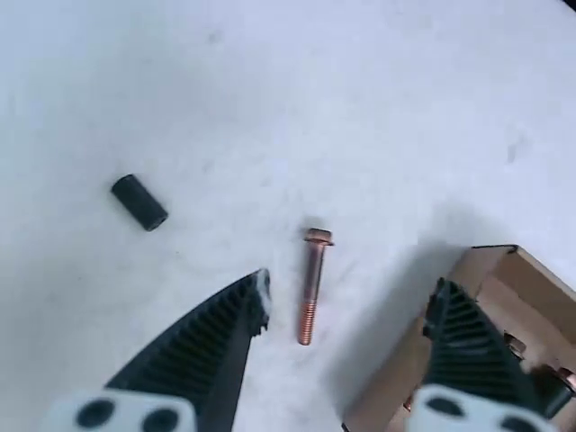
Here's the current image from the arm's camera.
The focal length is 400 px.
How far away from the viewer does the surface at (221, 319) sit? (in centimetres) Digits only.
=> 10.6
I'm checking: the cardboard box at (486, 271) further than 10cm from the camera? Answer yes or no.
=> Yes
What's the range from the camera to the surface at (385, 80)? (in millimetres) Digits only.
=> 269
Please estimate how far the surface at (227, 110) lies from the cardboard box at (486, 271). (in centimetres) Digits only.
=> 17.6
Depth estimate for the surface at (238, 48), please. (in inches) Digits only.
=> 10.0
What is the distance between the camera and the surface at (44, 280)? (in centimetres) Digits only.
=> 23.5
